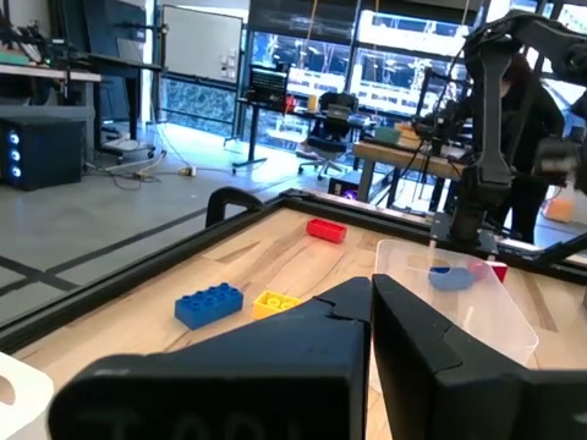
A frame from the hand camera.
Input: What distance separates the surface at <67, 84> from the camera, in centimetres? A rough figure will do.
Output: approximately 338 centimetres
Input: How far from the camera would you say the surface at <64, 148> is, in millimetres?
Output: approximately 3173 millimetres
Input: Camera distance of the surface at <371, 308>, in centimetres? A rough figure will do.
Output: approximately 8 centimetres
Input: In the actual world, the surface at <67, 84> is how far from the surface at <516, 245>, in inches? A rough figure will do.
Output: approximately 144 inches
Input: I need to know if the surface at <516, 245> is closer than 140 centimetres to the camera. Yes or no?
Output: yes
